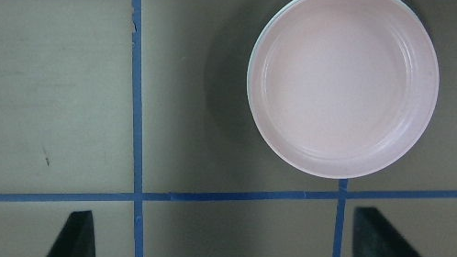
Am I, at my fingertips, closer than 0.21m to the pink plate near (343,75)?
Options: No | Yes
No
